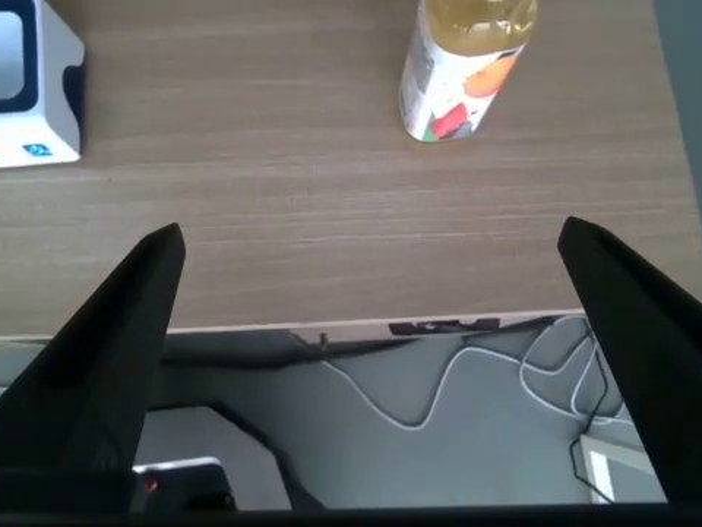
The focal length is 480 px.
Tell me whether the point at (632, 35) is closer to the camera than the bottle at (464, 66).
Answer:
Nope
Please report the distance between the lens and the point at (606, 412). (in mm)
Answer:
1108 millimeters
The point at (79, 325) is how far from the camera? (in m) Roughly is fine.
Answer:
0.09 meters
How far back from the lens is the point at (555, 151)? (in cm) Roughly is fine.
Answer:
44 centimeters
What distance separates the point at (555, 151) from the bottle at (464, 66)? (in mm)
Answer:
172 millimeters
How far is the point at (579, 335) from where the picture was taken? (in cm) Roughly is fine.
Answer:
115 centimeters
